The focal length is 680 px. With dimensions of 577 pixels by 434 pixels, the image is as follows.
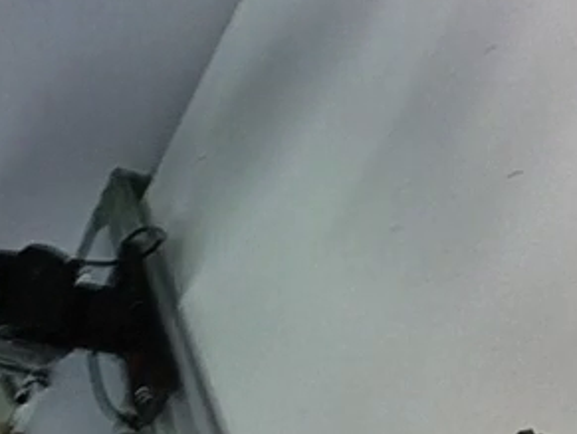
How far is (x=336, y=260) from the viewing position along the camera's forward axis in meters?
0.449

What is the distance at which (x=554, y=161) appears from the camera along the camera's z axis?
32.0 centimetres

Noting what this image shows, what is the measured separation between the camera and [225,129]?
634mm

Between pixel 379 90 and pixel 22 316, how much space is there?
0.341 meters

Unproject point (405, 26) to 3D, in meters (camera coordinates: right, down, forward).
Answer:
(0.080, -0.126, 0.443)

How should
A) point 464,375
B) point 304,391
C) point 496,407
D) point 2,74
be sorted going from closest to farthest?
1. point 496,407
2. point 464,375
3. point 304,391
4. point 2,74

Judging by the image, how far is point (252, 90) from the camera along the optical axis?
60.5 cm

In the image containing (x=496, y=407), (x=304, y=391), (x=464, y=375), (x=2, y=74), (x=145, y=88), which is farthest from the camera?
(x=145, y=88)

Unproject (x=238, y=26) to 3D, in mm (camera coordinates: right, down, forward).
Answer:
(-49, -191, 666)

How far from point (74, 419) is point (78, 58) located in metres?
0.421

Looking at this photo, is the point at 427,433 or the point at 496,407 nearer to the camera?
the point at 496,407

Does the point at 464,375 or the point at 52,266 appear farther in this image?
the point at 52,266

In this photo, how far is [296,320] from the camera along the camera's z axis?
47.0 cm

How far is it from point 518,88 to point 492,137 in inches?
1.18

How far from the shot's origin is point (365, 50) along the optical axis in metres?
0.473

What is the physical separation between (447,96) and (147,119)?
0.417 metres

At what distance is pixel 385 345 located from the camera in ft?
1.279

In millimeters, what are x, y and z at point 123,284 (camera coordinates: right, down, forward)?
(-159, 67, 651)

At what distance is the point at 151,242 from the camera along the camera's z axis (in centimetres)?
67.5

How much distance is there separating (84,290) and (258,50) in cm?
27.0

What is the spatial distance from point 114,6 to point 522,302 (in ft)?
1.635

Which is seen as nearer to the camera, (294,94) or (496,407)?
(496,407)

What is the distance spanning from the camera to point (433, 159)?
393 mm
